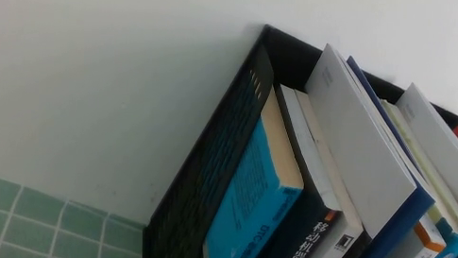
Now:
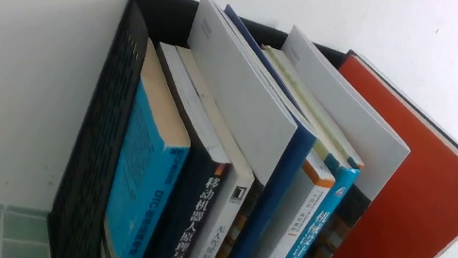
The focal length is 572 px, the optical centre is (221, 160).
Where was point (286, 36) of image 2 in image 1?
[402, 92]
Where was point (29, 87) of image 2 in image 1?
[152, 108]
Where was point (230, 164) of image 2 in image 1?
[341, 212]
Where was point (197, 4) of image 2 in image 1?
[321, 52]
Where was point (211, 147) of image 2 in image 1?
[323, 193]
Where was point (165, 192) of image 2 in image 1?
[271, 228]
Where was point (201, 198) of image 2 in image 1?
[306, 240]
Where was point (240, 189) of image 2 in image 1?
[347, 238]
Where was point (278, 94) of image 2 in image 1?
[397, 152]
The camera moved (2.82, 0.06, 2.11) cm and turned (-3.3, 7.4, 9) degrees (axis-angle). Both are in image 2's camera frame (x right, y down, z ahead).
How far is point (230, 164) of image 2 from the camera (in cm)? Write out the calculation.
Same point in image 1: (341, 212)
Lens distortion: small
With the camera's turn undone = (341, 212) rotated by (3.3, -7.4, -9) degrees = (269, 165)
Parallax in x = 269 − 230 = 39 px
Pixels from centre = 269 − 221 = 48 px
Depth = (focal length × move right − pixels from centre × move ahead) ÷ parallax = (572 × 2.82 − 48 × 2.11) ÷ 39 = (1613.04 − 101.28) ÷ 39 = 1511.76 ÷ 39 = 38.8 cm
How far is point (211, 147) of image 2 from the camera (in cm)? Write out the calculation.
Same point in image 1: (323, 193)
Lens distortion: small
With the camera's turn undone = (323, 193) rotated by (3.3, -7.4, -9) degrees = (250, 150)
Parallax in x = 250 − 211 = 39 px
Pixels from centre = 250 − 221 = 29 px
Depth = (focal length × move right − pixels from centre × move ahead) ÷ parallax = (572 × 2.82 − 29 × 2.11) ÷ 39 = (1613.04 − 61.19) ÷ 39 = 1551.85 ÷ 39 = 39.8 cm
